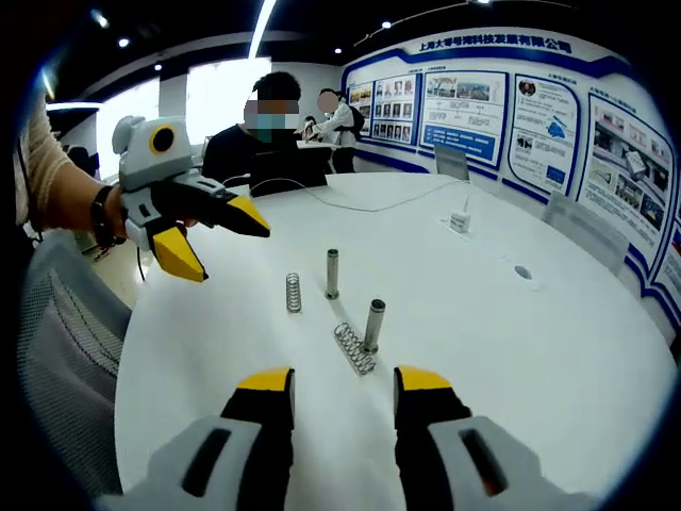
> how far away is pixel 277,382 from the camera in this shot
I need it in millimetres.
86 millimeters
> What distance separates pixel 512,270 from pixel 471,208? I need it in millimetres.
337 millimeters
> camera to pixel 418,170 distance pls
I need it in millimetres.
2683 millimeters
